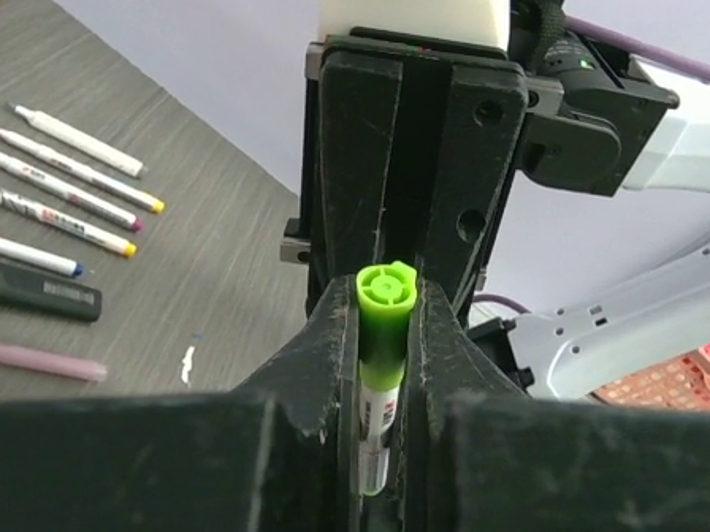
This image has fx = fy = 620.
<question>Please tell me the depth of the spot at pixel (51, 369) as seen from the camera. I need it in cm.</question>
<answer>The camera is 37.4 cm from the spot at pixel (51, 369).</answer>
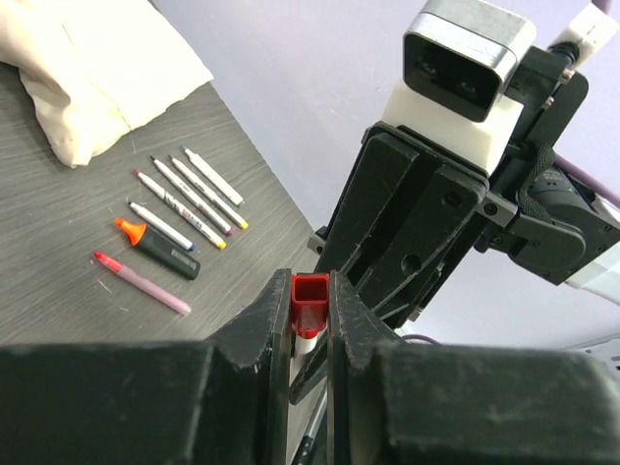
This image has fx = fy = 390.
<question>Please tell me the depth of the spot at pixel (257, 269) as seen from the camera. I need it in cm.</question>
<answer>The camera is 51.6 cm from the spot at pixel (257, 269).</answer>
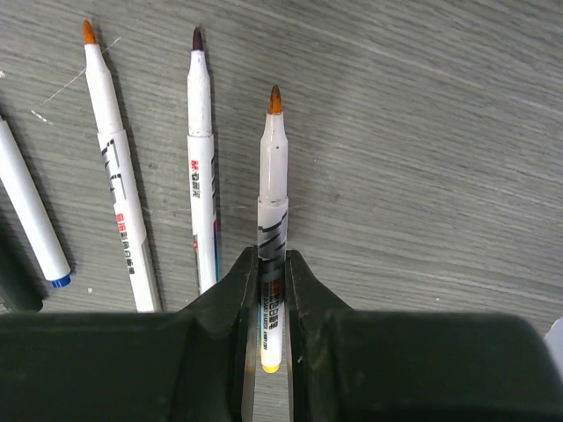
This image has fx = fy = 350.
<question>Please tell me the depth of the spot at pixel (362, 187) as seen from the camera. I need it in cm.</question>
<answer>The camera is 15.3 cm from the spot at pixel (362, 187).</answer>
